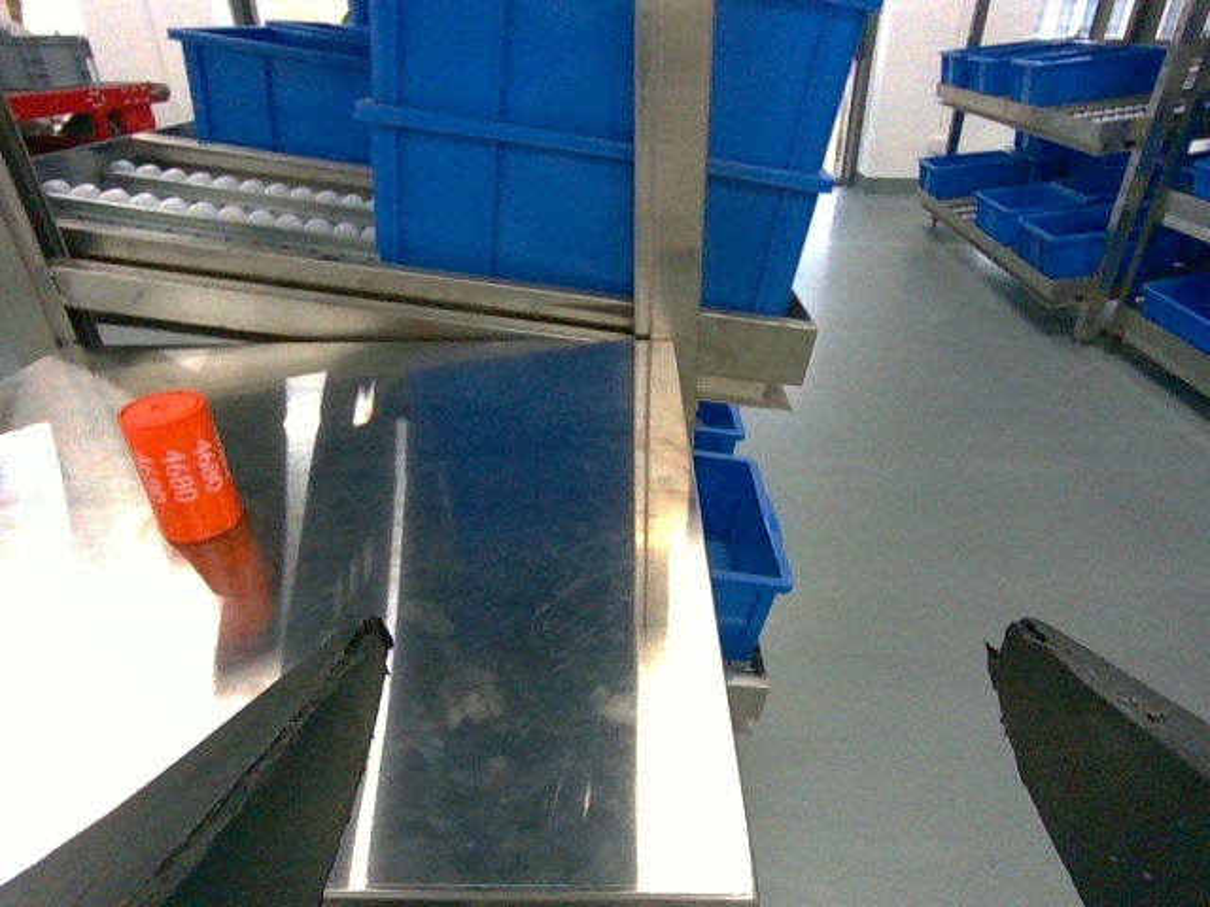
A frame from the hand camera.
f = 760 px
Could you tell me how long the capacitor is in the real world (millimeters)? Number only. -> 93
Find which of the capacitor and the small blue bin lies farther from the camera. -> small blue bin
